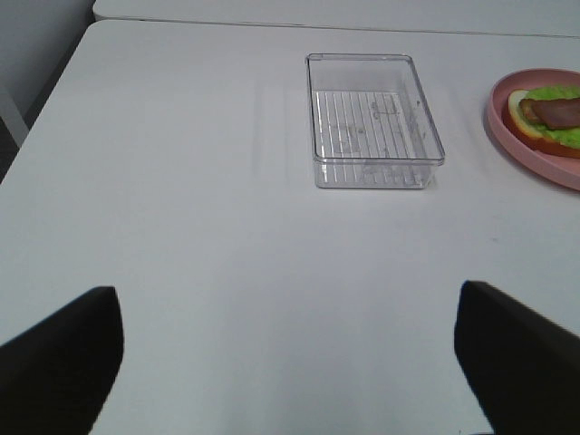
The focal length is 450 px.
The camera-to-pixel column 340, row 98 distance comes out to 58.8 centimeters.
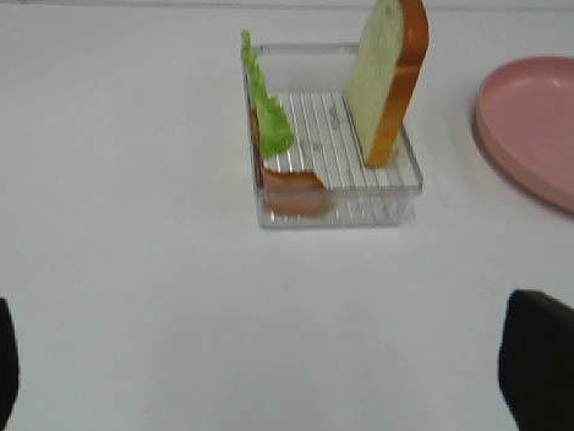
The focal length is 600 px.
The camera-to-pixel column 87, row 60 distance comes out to 61.7 centimeters.
